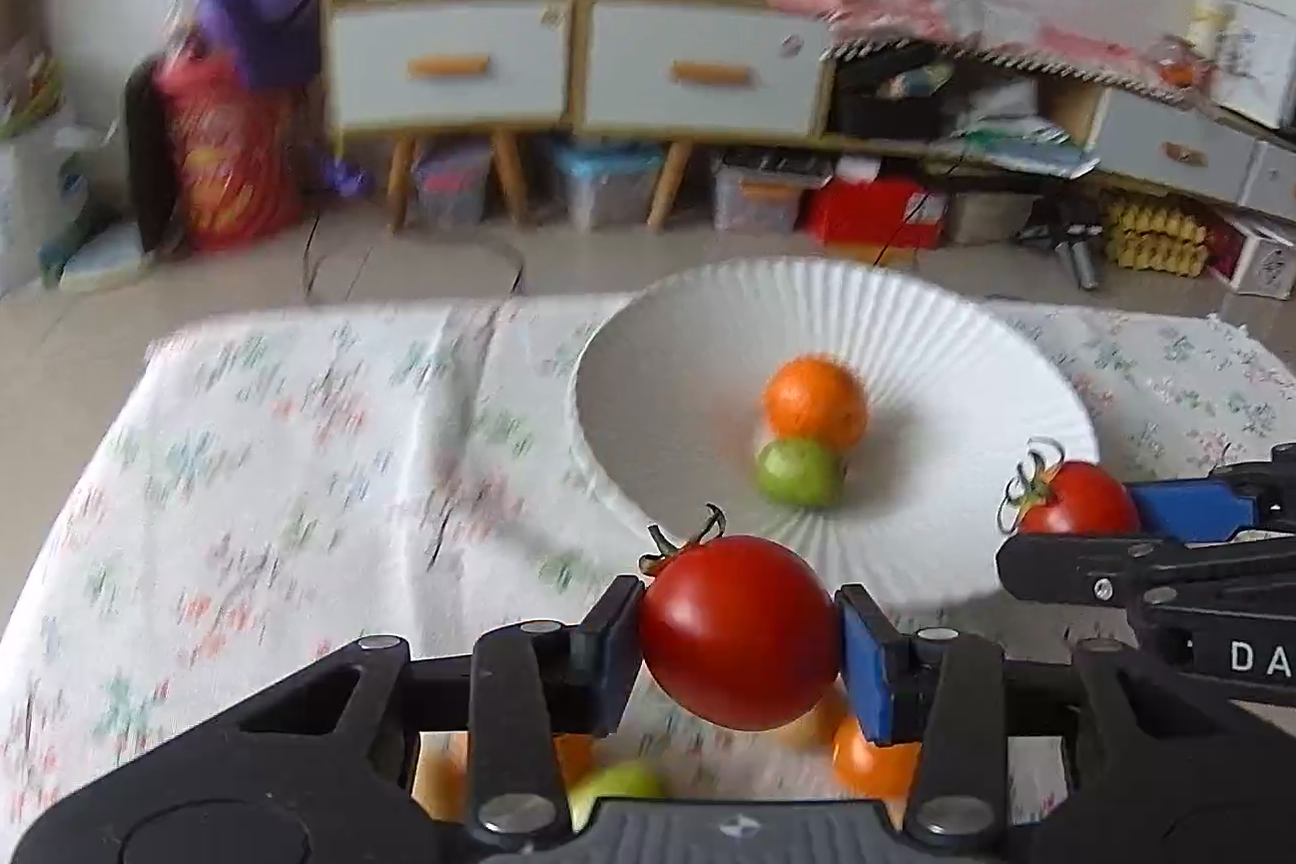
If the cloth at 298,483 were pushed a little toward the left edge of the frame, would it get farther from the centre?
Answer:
yes
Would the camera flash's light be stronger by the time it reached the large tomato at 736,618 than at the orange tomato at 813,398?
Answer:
yes
